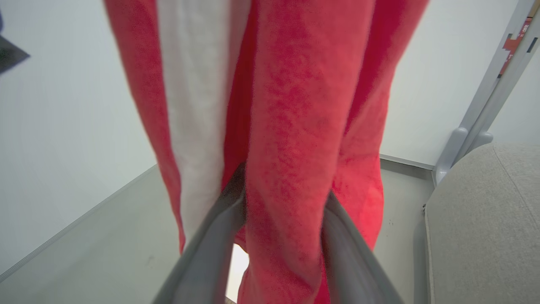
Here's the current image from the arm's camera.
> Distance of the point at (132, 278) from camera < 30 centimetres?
No
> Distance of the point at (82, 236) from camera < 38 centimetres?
No
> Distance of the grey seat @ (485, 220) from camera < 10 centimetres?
No
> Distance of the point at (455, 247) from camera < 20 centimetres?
No
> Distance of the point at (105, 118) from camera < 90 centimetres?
Yes
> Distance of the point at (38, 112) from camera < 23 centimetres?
No
